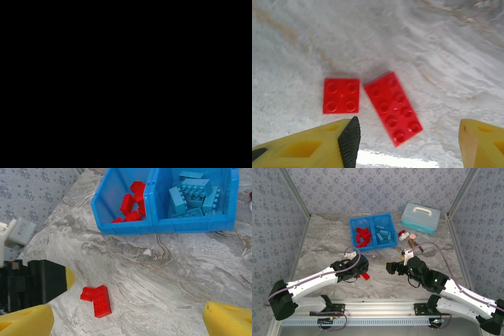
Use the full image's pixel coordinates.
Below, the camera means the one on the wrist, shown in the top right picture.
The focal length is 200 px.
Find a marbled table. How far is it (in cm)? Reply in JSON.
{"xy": [478, 39], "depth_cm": 23.5}
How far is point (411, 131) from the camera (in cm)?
18.6
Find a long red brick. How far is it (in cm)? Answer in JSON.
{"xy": [393, 108], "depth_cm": 18.3}
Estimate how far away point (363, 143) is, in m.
0.192
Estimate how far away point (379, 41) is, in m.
0.200
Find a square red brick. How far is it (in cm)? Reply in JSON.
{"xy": [342, 95], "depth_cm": 17.5}
